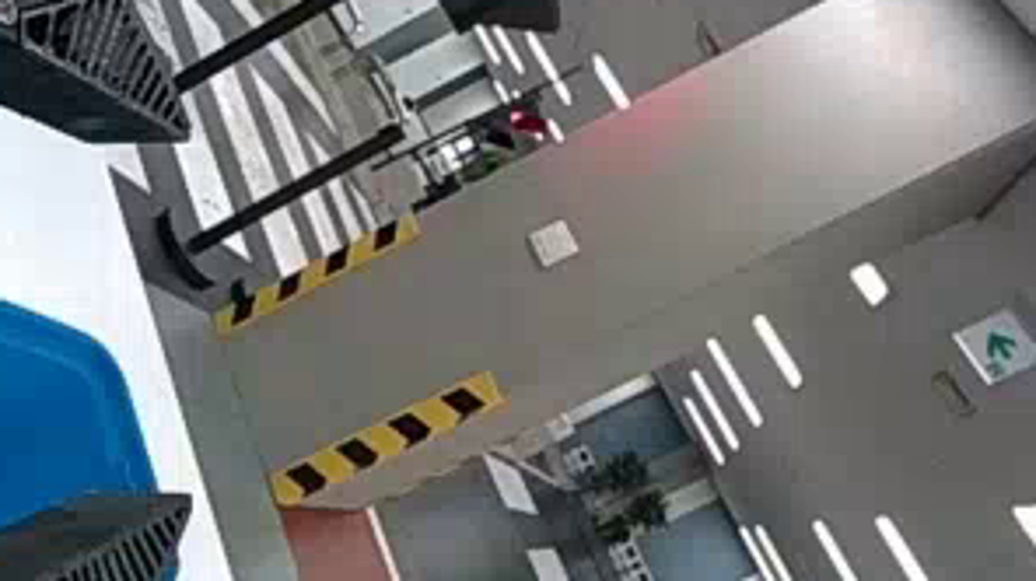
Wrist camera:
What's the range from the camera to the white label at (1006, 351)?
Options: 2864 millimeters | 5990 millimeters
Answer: 2864 millimeters
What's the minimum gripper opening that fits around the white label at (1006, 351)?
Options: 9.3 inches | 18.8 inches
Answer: 9.3 inches
